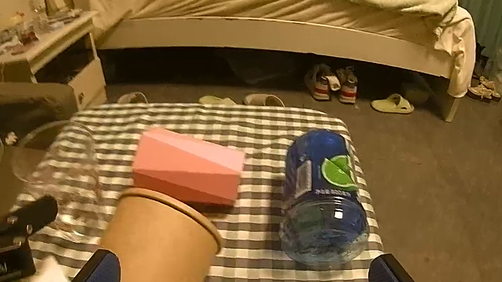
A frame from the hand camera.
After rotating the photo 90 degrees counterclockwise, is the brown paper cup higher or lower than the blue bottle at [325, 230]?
lower
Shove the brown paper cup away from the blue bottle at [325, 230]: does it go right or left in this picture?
left
